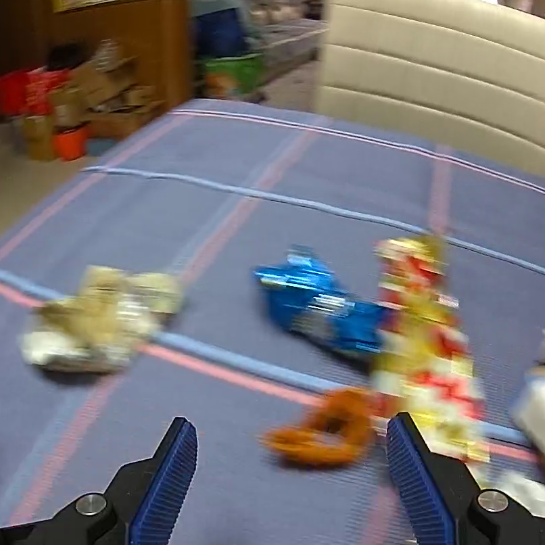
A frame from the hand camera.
> Along whichever side is longest, how long is the blue wrapper near <308, 301> in cm? Reply in plain English.
The estimated length of the blue wrapper near <308, 301> is 7.6 cm.
> How wide should I open the fingers to get around the blue wrapper near <308, 301> in cm? Reply in plain English.
The breadth of the blue wrapper near <308, 301> is about 3.3 cm.
> Guess how far the blue wrapper near <308, 301> is from the lens. Answer in cm. Reply in plain English.
The depth of the blue wrapper near <308, 301> is 21.5 cm.
